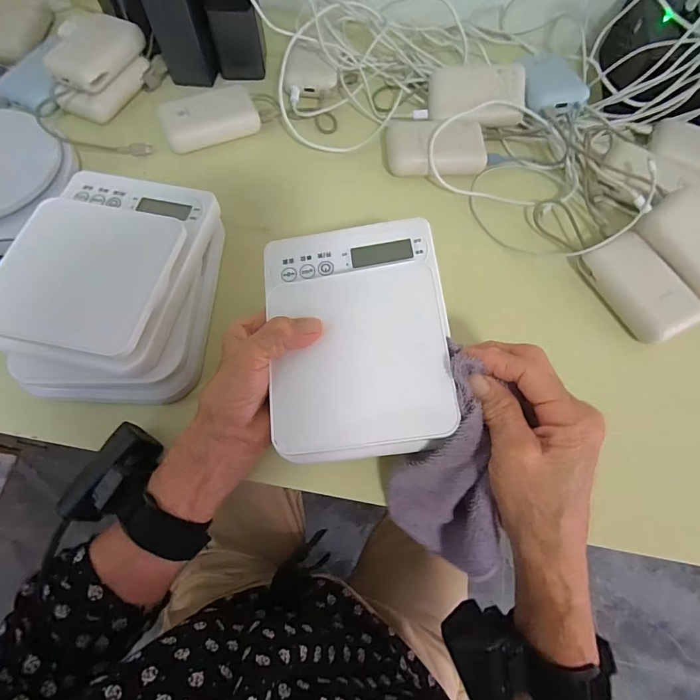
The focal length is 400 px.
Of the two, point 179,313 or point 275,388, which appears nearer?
point 275,388

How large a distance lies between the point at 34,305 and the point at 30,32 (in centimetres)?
44.2

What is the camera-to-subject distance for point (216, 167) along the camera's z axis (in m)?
0.43

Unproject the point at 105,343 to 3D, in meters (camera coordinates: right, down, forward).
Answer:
(-0.176, -0.005, 0.286)

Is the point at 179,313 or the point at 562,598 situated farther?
the point at 179,313

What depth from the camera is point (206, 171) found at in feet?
1.40

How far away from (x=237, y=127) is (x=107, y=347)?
0.30 metres

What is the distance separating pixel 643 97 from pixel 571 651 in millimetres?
527

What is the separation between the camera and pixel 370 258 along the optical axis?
0.31 metres

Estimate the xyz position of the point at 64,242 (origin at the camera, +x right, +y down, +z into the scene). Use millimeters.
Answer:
(-227, -85, 315)

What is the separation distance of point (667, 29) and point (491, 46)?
0.19 meters

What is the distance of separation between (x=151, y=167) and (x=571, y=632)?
53.8cm

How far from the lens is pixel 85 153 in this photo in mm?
434

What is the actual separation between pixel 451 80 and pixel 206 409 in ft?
1.41

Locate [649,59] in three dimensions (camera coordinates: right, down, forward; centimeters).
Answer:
(31.1, -30.1, 41.0)

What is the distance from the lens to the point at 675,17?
419mm

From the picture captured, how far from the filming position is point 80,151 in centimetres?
43.5

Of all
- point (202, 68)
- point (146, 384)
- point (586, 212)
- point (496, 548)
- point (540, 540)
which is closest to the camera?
point (540, 540)

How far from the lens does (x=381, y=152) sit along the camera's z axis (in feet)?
1.45

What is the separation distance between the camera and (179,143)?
429 millimetres

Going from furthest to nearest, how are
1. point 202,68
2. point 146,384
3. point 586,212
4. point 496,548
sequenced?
point 202,68 > point 586,212 > point 146,384 > point 496,548

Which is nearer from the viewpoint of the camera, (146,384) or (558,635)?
(558,635)

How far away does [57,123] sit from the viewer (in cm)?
44.5
